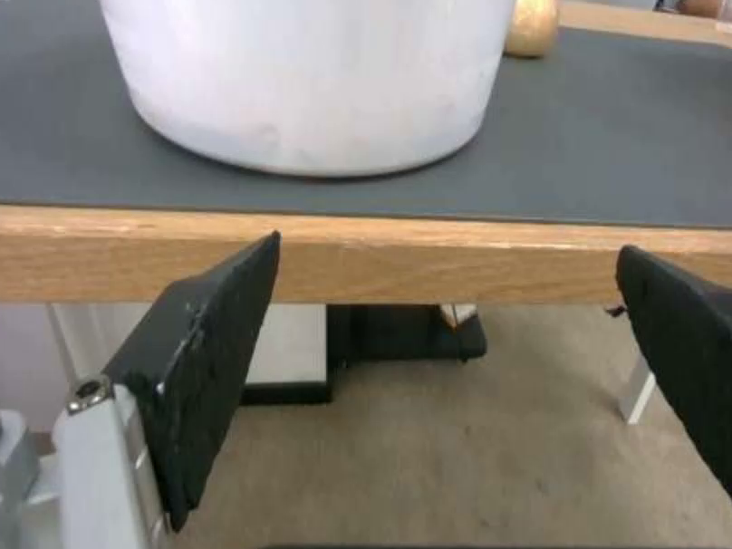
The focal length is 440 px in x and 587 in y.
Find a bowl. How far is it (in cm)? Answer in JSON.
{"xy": [314, 52], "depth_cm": 17.3}
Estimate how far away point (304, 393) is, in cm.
111.1
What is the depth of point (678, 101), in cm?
35.5
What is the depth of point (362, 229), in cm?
17.2
